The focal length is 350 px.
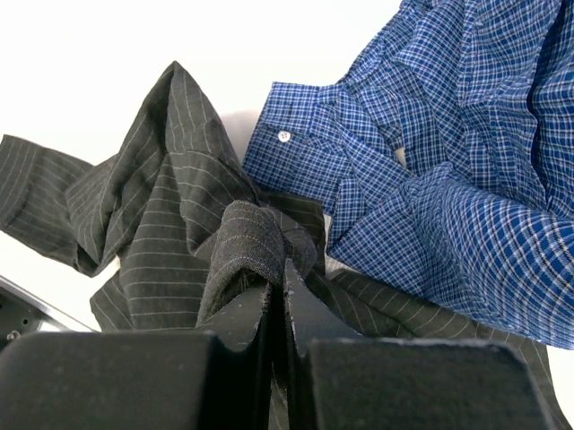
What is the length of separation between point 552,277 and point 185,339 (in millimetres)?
138

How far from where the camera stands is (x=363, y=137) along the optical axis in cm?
32.1

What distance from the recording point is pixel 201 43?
0.386 m

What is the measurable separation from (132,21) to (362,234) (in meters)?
0.358

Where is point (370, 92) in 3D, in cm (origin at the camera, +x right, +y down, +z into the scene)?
(8.0, -12.0, 33.5)

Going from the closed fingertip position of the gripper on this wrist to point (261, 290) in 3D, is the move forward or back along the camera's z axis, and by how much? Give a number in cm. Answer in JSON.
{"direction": "back", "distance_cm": 4.2}

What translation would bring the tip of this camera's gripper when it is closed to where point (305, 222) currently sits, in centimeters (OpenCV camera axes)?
(2.2, -1.6, 19.5)

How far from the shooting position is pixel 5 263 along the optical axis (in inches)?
16.69

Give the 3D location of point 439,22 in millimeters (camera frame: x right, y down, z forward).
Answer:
(132, -169, 301)

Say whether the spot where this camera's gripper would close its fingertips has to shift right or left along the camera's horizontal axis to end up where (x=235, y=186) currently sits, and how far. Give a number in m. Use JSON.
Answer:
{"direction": "left", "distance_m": 0.033}

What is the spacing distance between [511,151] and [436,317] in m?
0.145

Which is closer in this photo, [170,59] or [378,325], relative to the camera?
[378,325]

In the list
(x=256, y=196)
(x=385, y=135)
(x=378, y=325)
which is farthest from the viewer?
(x=385, y=135)

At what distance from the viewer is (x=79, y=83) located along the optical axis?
41.4 centimetres

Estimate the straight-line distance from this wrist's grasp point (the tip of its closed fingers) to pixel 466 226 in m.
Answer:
0.098

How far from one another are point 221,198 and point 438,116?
0.664ft

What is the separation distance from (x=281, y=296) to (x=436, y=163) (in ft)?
0.881

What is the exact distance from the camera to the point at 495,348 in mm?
34

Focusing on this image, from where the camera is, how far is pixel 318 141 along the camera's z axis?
1.129 feet

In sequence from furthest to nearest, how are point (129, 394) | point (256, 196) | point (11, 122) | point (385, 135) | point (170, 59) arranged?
point (11, 122)
point (170, 59)
point (385, 135)
point (256, 196)
point (129, 394)

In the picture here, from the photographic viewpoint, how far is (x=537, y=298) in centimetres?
13.3

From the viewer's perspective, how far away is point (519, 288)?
0.457ft

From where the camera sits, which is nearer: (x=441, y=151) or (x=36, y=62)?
(x=441, y=151)

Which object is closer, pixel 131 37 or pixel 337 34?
pixel 337 34

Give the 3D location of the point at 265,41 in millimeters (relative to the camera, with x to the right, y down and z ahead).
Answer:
(-23, -188, 372)

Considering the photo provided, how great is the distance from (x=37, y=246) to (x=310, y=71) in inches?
14.20

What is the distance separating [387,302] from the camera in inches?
12.15
